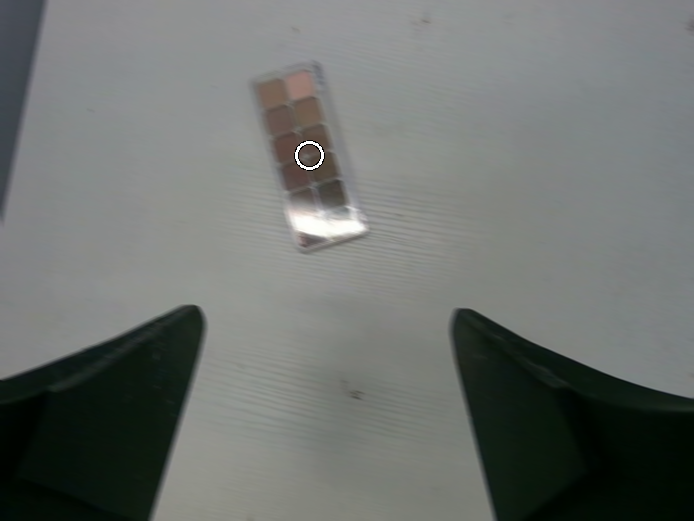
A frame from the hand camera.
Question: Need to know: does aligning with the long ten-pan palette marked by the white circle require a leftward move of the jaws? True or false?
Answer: true

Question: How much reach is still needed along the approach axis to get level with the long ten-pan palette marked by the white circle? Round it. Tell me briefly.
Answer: Something like 7 inches.

